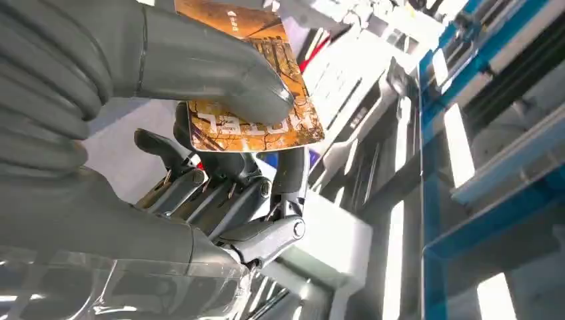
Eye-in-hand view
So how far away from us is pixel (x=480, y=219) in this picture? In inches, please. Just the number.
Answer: 80
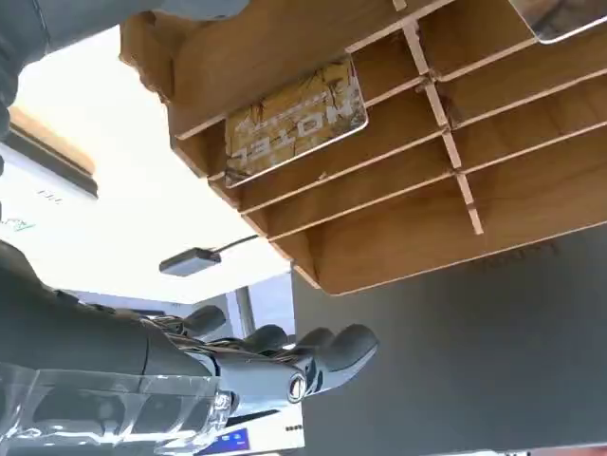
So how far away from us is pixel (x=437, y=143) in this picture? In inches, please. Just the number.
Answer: 8
